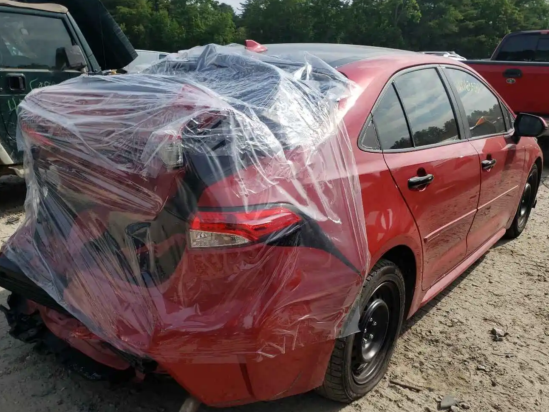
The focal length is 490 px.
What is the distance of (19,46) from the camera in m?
4.88

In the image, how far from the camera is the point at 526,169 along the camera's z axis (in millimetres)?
4241

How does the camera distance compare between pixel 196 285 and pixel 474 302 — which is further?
pixel 474 302

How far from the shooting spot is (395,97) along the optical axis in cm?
262

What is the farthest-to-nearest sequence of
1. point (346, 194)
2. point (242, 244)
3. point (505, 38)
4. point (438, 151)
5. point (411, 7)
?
point (411, 7)
point (505, 38)
point (438, 151)
point (346, 194)
point (242, 244)

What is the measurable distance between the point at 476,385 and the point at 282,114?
6.07 feet

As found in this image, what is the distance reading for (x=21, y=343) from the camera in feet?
9.11

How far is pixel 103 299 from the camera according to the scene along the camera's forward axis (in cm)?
190

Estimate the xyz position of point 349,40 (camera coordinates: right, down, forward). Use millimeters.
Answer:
(7432, -16478, 49503)

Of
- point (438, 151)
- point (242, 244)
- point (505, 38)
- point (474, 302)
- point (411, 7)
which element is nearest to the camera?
point (242, 244)

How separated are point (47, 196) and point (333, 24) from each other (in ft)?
175

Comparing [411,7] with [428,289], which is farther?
[411,7]

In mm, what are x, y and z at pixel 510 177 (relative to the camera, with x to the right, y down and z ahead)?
(1798, -220, 3834)

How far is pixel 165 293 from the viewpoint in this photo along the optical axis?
5.72ft

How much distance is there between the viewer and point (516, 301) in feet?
12.0

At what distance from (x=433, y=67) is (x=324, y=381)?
2028 mm

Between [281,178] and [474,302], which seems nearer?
[281,178]

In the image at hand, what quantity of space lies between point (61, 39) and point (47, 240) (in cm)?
383

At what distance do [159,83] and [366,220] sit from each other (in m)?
1.08

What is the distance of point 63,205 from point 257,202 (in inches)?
38.2

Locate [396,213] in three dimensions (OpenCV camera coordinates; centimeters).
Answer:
(57, 3, 234)

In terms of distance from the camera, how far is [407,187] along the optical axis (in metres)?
2.44

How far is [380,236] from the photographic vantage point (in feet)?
7.27
